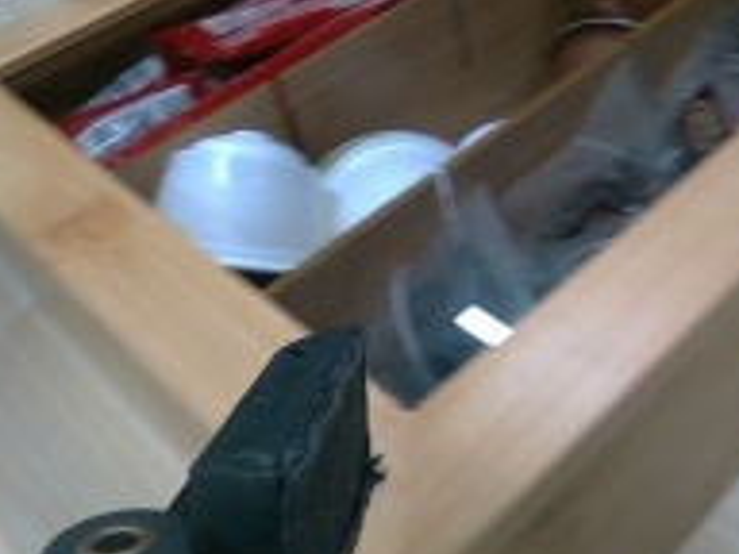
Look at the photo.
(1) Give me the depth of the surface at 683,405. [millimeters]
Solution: 150 mm
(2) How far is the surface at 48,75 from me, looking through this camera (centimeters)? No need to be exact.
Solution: 26 cm
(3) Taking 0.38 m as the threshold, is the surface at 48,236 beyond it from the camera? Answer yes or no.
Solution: no
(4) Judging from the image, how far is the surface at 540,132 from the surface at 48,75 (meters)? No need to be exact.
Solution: 0.15 m
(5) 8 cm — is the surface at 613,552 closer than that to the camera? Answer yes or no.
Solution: no
